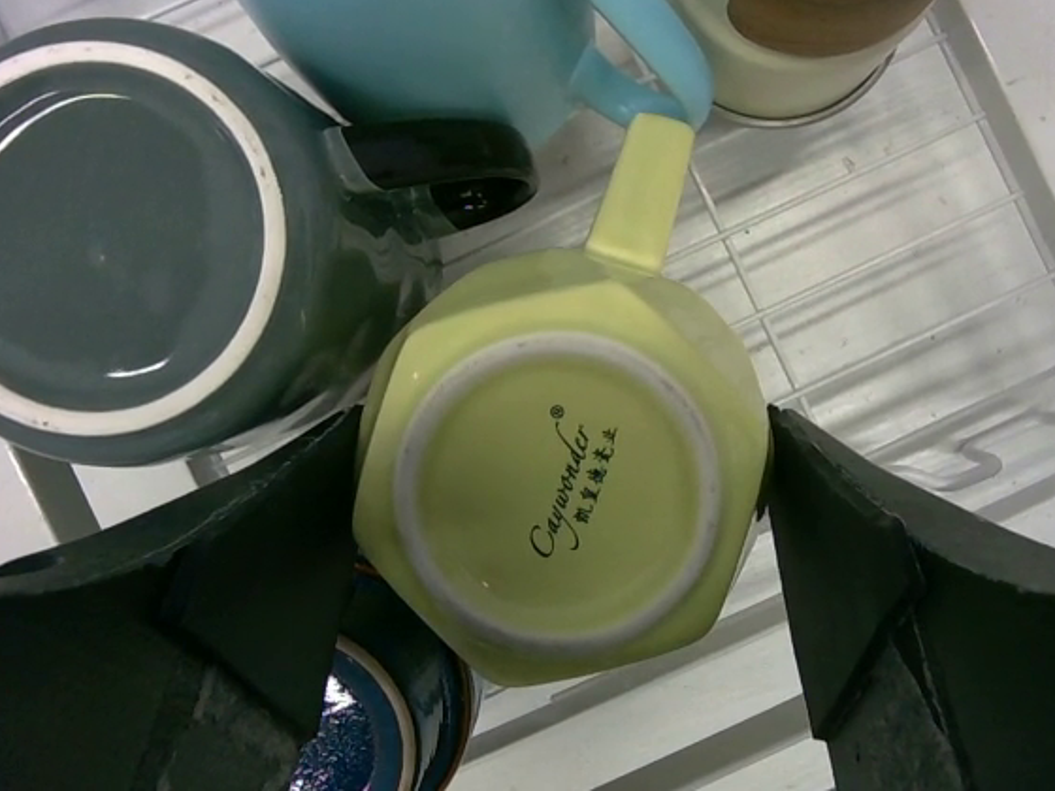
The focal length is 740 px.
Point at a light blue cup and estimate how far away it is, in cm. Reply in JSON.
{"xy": [405, 0], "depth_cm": 12.7}
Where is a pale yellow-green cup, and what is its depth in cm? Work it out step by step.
Location: (556, 481)
Edge pixels: (502, 261), (616, 667)
Apparent size = √((616 − 502)² + (667 − 261)²) = 422 px
True size ≈ 6.7 cm
Distance = focal length × true size / apparent size = 740 × 6.7 / 422 = 11.7 cm
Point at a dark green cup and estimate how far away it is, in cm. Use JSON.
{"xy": [142, 245], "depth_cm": 13.1}
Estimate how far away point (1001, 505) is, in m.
0.263
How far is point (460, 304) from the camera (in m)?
0.112
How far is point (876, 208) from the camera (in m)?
0.263
